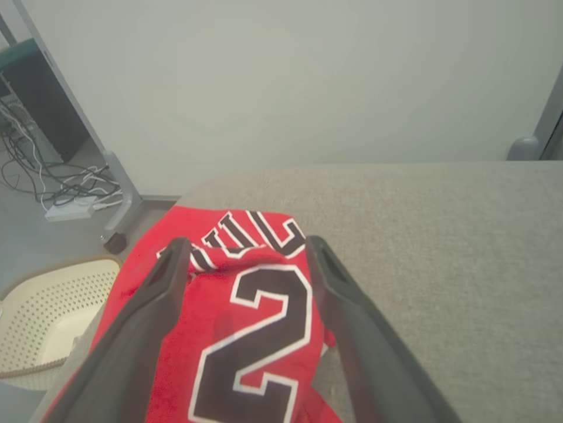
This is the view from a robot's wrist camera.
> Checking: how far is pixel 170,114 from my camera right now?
649 mm
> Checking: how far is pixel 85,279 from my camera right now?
612 mm
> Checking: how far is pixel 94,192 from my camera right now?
1042 mm
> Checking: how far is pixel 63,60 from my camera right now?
606 mm
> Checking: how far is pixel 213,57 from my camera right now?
545 mm
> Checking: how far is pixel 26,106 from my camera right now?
1144 mm
